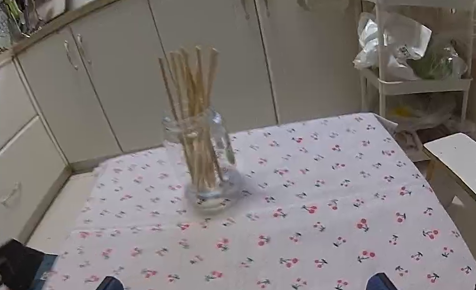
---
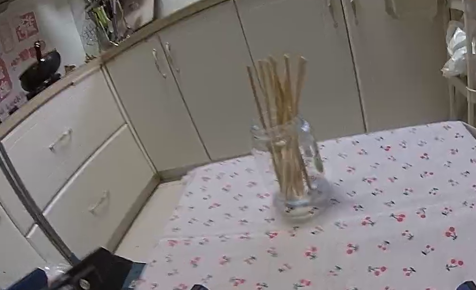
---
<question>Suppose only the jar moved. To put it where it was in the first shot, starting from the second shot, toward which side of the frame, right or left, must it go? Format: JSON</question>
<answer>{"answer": "left"}</answer>
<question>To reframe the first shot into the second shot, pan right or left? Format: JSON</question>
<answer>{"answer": "left"}</answer>
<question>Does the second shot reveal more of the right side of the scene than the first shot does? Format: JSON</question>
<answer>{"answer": "no"}</answer>
